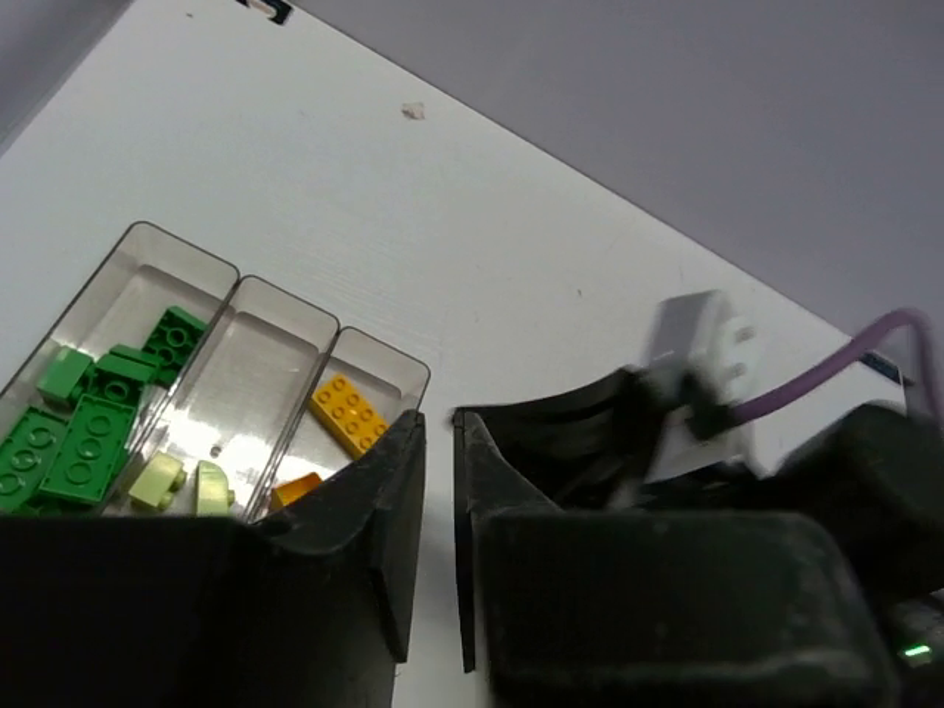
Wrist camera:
How far does the arm still need to advance before the fingertips are even with the green brick at (90, 453)? No need to be exact.
Answer:
9 cm.
In this picture, the green brick at (90, 453) is left of the gripper or right?
Answer:
Left.
